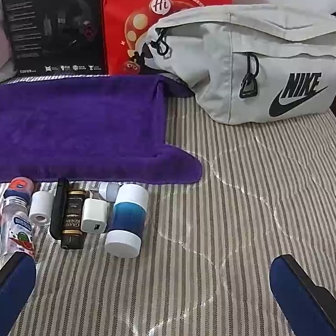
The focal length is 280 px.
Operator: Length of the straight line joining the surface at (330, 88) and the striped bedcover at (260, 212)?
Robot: Around 30 cm.
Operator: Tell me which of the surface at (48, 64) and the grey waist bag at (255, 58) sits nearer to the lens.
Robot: The grey waist bag at (255, 58).
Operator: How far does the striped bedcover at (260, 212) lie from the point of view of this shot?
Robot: Around 32 cm.
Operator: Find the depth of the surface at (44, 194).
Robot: Around 30 cm.
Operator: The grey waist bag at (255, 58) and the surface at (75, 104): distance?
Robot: Around 30 cm.
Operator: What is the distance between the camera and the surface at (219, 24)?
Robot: Around 33 cm.
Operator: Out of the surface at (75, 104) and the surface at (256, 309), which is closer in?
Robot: The surface at (256, 309).
